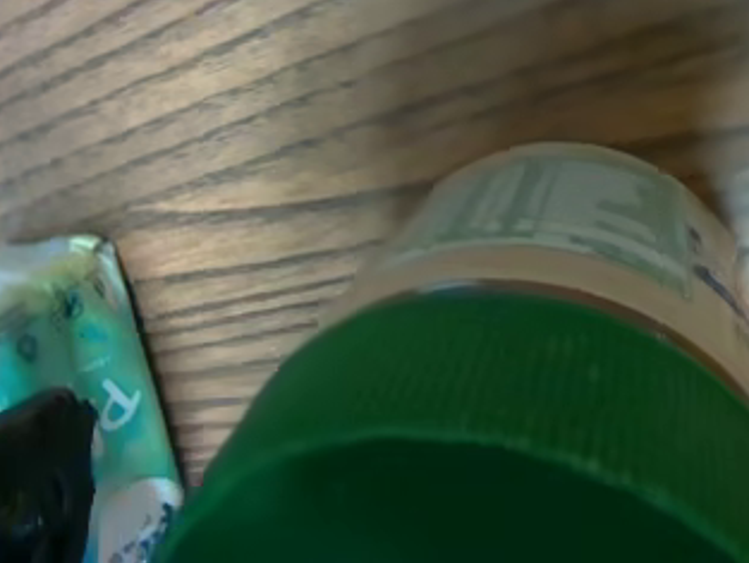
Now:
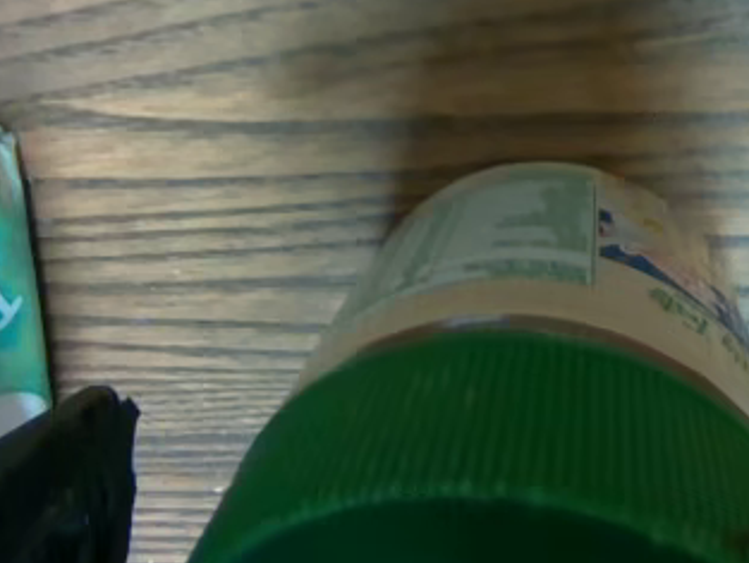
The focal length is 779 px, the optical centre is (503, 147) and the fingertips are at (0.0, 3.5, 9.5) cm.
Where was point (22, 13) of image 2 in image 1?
[102, 133]
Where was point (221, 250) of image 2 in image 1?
[306, 323]
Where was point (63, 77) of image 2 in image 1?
[146, 185]
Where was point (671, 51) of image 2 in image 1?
[704, 70]
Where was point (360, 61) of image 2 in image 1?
[407, 127]
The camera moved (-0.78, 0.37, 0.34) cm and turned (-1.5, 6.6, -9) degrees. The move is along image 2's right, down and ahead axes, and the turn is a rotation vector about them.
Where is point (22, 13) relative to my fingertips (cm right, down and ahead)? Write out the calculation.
Same point in image 1: (102, 133)
Lens distortion: small
With the camera's turn undone = (102, 133) rotated by (1.5, -6.6, 9) degrees = (-10, 36)
Shift in x = -10 - 22 = -32 px
Pixels from centre = -10 - 503 = -513 px
Depth = (focal length × move right - pixels from centre × move ahead) / shift = (779 × (-0.78) - (-513) × 0.34) / (-32) = (-607.62 - (-174.42)) / (-32) = -433.2 / (-32) = 13.5 cm
Right of the camera = (x - centre x) × depth / focal length = (22 - 503) × 13.5 / 779 = -8.3 cm
Down from the camera = (y - centre y) × depth / focal length = (13 - 147) × 13.5 / 779 = -2.3 cm
Offset = (right, down, depth) - fingertips = (-8.3, -2.3, 13.5) - (0.0, 3.5, 9.5) = (-8.3, -5.8, 4.0) cm
Between the fingers? no
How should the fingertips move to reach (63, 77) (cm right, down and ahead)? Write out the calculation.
Same point in image 1: (146, 185)
Lens distortion: small
With the camera's turn undone = (146, 185) rotated by (1.5, -6.6, 9) degrees = (31, 99)
Shift in x = 31 - 63 = -32 px
Pixels from centre = 31 - 503 = -472 px
Depth = (focal length × move right - pixels from centre × move ahead) / shift = (779 × (-0.78) - (-472) × 0.34) / (-32) = (-607.62 - (-160.48)) / (-32) = -447.14 / (-32) = 14.0 cm
Right of the camera = (x - centre x) × depth / focal length = (63 - 503) × 14.0 / 779 = -7.9 cm
Down from the camera = (y - centre y) × depth / focal length = (77 - 147) × 14.0 / 779 = -1.3 cm
Offset = (right, down, depth) - fingertips = (-7.9, -1.3, 14.0) - (0.0, 3.5, 9.5) = (-7.9, -4.8, 4.5) cm
Between the fingers? no
